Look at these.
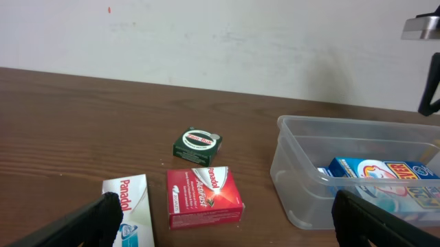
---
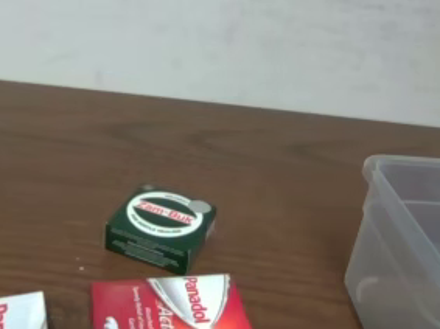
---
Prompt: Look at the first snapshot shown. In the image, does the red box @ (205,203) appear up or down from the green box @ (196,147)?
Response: down

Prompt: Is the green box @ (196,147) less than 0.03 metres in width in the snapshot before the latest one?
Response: no

